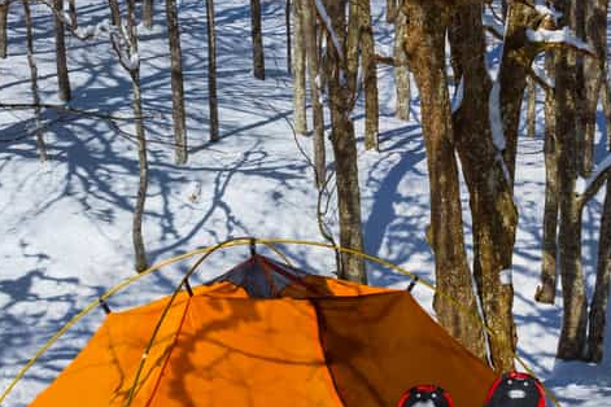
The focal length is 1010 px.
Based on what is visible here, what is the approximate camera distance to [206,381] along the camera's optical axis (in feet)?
16.4

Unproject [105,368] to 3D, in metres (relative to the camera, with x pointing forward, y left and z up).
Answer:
(5.33, 1.04, -0.87)

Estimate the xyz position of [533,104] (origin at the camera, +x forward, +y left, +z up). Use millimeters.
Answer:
(19389, -4397, 1909)

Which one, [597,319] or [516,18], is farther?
[597,319]

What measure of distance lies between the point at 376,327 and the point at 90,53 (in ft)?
62.7

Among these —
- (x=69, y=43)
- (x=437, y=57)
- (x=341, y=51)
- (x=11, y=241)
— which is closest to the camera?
(x=437, y=57)

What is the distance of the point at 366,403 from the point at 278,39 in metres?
22.9

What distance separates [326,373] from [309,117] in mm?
15351

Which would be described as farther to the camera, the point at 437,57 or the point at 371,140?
the point at 371,140

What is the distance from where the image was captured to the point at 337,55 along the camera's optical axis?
1042 centimetres

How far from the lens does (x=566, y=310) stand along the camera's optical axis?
38.6 feet

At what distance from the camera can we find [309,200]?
1679 cm

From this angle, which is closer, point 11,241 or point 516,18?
point 516,18

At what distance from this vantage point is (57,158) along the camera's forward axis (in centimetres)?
1738

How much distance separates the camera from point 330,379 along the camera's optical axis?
5.25m

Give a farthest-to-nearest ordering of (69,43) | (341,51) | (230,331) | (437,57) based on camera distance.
(69,43)
(341,51)
(437,57)
(230,331)

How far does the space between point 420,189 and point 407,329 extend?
11.2m

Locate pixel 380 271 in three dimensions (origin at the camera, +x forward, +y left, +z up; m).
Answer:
(15.83, -1.18, -1.07)

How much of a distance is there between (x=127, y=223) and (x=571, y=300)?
288 inches

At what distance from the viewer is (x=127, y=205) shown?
16.3m

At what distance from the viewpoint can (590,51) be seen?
7.04m

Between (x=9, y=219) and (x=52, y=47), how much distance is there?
9.38 metres

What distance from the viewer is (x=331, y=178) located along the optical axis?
16.4 m
